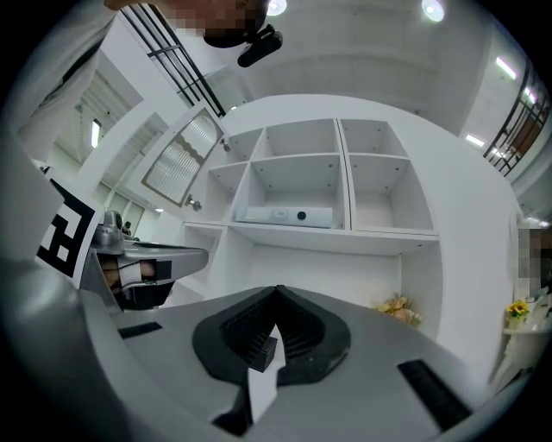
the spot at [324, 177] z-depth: 562 mm.
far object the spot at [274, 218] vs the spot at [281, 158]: The spot at [281, 158].
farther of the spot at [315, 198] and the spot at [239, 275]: The spot at [315, 198].
